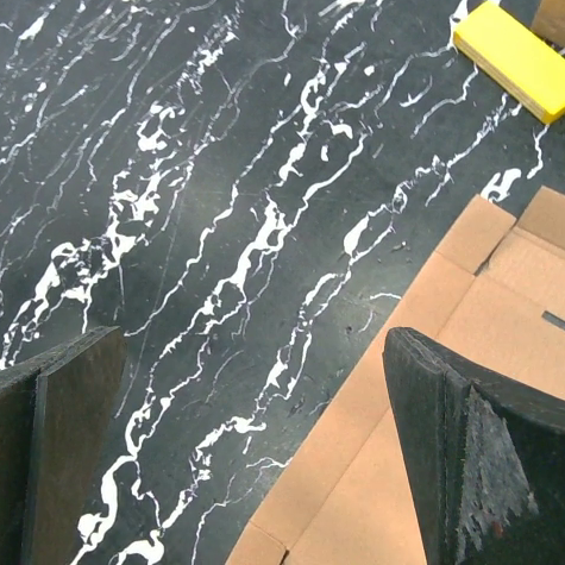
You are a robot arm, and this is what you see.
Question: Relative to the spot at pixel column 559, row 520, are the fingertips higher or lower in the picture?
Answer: higher

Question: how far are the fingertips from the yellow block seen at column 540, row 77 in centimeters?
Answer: 25.4

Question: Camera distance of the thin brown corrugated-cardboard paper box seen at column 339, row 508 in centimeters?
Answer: 26.8

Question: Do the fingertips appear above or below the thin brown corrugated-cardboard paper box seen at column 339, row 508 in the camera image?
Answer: above

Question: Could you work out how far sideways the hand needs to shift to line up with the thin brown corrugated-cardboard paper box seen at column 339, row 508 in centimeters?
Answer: 4.5 right

